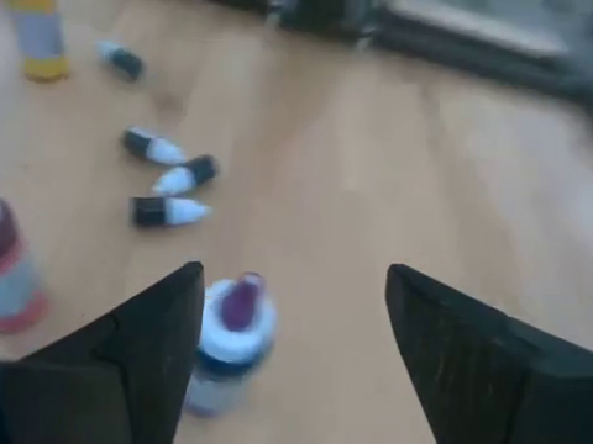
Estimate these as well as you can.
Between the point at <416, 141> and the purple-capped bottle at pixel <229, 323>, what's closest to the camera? That would be the purple-capped bottle at pixel <229, 323>.
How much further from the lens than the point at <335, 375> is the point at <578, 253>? Something like 12.8 cm.
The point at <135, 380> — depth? About 5.8 cm from the camera.
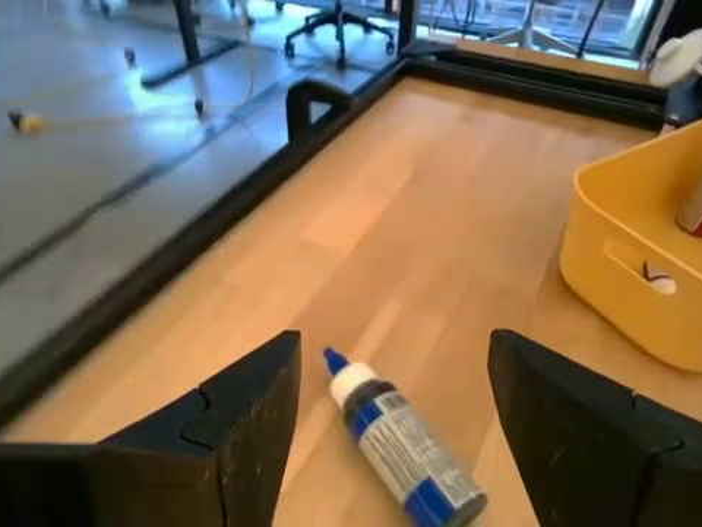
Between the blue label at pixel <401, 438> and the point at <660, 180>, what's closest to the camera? That would be the blue label at pixel <401, 438>.
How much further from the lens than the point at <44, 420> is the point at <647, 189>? Something like 11.8 cm.
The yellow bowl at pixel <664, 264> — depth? About 26.2 cm from the camera.
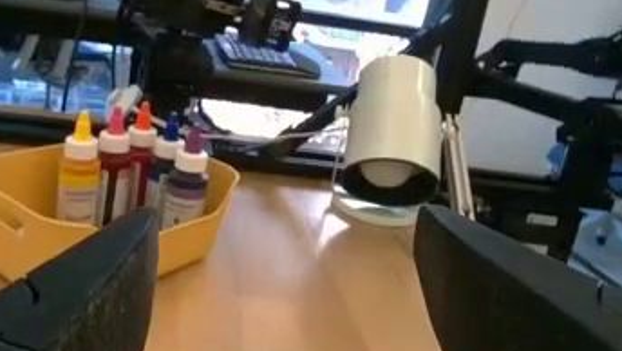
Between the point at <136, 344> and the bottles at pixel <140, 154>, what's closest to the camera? That would be the point at <136, 344>.
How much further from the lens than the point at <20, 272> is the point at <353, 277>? Something like 15.9 cm.
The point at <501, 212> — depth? About 85.8 cm from the camera.
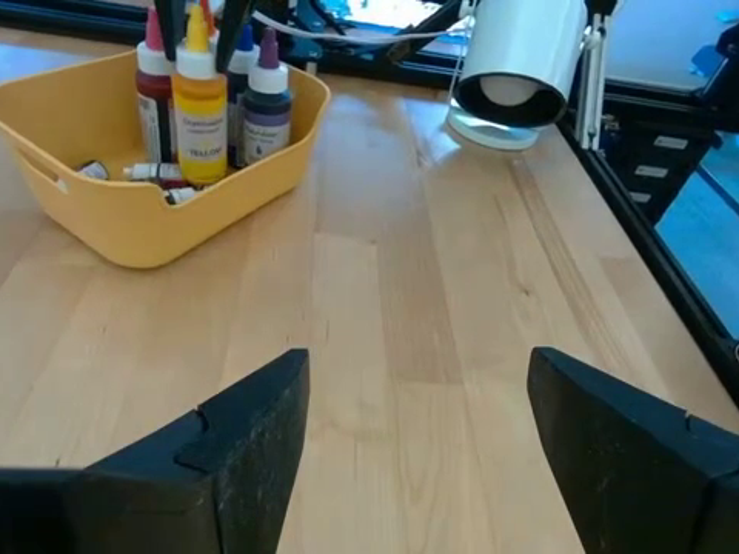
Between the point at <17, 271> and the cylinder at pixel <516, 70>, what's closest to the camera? That would be the point at <17, 271>.
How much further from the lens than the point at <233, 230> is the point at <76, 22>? Something like 18.3 cm.
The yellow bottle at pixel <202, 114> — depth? About 32.6 cm from the camera.
